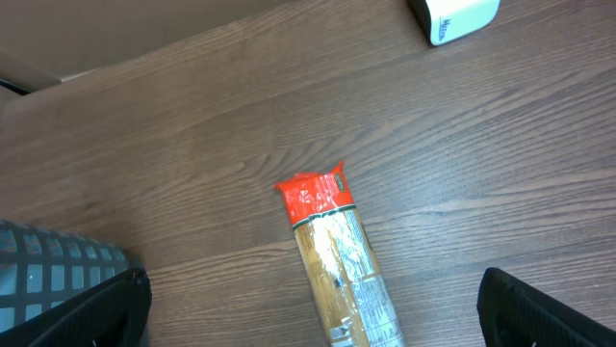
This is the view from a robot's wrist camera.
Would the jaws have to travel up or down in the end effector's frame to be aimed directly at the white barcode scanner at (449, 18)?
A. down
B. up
B.
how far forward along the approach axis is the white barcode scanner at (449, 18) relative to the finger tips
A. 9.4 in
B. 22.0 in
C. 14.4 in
C.
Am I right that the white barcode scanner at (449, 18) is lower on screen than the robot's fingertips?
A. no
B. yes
A.
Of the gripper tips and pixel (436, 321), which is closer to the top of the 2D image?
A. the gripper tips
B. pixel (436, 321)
A.
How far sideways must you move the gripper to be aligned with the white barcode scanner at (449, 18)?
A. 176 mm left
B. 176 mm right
B.
